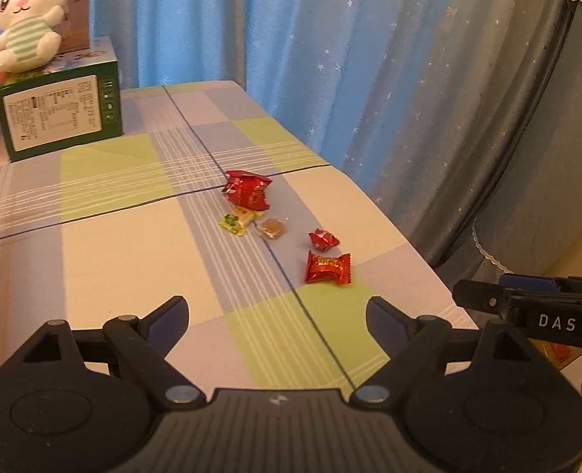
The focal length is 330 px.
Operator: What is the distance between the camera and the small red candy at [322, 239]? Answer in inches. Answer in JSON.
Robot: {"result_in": 13.7}
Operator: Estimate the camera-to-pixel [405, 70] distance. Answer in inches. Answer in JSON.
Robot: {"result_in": 33.0}
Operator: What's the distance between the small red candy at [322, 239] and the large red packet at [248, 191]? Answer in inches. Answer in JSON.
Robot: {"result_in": 3.8}
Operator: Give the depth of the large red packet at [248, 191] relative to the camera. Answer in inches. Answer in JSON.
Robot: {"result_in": 13.9}
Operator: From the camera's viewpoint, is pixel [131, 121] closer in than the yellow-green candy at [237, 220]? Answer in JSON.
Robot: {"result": false}
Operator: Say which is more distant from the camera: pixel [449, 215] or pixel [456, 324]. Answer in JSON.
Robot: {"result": "pixel [449, 215]"}
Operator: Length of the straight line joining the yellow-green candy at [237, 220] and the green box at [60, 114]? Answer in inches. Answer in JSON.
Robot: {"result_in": 12.7}
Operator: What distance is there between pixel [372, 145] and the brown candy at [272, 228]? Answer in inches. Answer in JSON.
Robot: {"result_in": 31.4}
